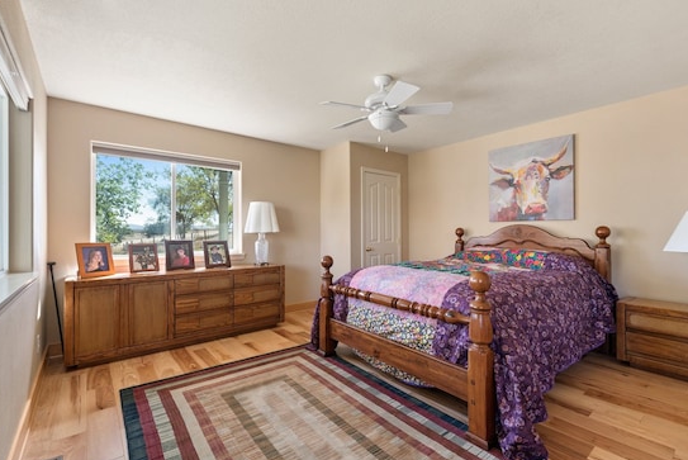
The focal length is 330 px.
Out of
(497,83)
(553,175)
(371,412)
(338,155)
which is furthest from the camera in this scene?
(338,155)

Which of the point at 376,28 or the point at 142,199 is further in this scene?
the point at 142,199

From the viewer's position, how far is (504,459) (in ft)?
5.56

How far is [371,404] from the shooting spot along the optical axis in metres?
2.21

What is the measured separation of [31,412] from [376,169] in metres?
4.17

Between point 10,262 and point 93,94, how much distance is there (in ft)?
5.61

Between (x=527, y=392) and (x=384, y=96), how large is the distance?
2.10 m

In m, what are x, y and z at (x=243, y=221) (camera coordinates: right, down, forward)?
(-1.28, -0.12, 4.27)

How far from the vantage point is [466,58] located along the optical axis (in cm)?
237

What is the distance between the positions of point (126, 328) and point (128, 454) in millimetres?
1535

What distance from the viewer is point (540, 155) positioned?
12.2 ft

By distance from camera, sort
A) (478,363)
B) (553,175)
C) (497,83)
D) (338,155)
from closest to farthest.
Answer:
(478,363), (497,83), (553,175), (338,155)

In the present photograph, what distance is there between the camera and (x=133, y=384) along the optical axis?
8.32 ft

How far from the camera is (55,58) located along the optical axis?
2391 millimetres

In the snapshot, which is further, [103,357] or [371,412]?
[103,357]

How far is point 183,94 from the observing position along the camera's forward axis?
9.79ft

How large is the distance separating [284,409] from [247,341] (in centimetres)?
145

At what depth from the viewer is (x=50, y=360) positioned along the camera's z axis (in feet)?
9.73

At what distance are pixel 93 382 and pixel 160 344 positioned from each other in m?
0.64

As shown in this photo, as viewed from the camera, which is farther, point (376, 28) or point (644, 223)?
point (644, 223)

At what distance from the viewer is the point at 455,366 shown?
1.98 meters

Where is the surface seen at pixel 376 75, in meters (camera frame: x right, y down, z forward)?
(0.26, -1.21, 2.60)

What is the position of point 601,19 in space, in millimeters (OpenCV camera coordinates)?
(1509, -1233, 1931)
